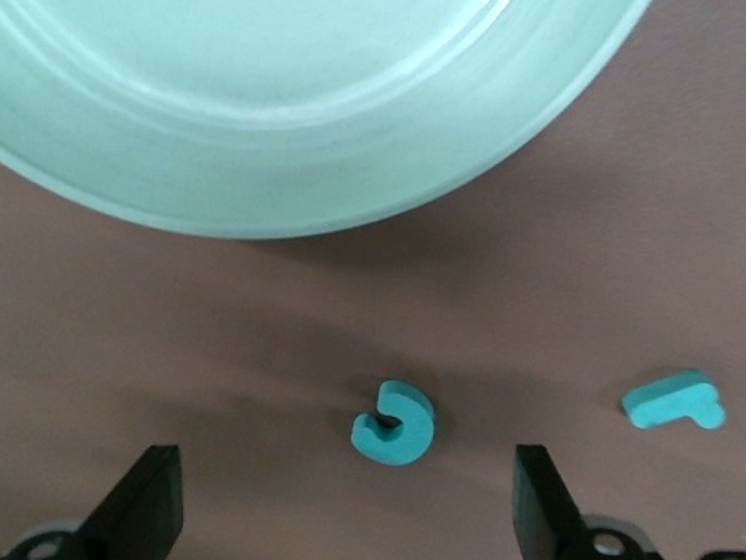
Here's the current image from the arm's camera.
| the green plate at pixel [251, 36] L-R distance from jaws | 0.9 inches left |
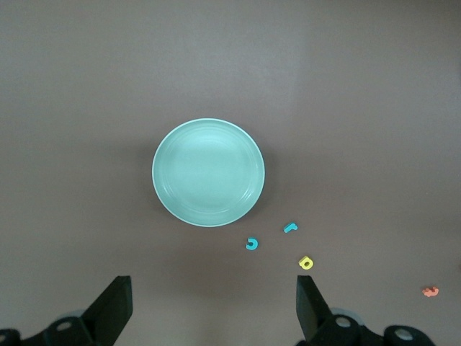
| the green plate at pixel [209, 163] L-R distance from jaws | 1.3 inches left |
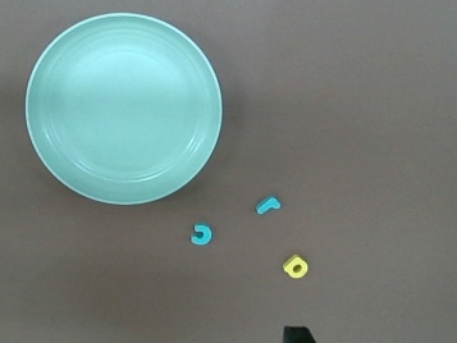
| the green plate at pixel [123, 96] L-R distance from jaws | 1.5 inches left |
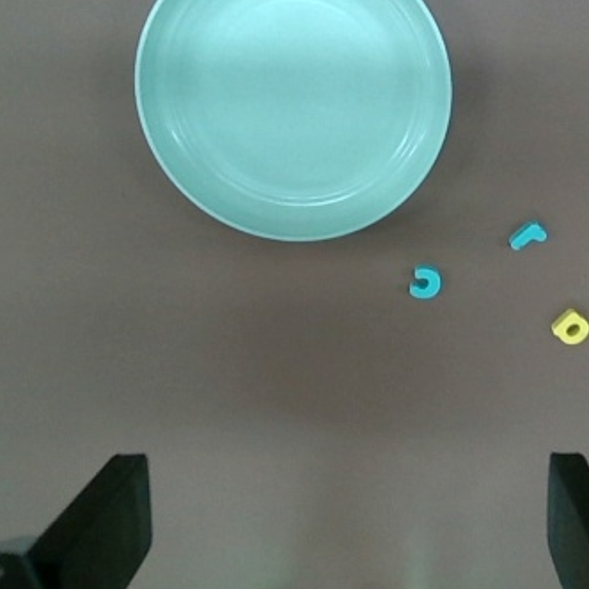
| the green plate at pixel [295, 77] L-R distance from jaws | 2.2 inches left |
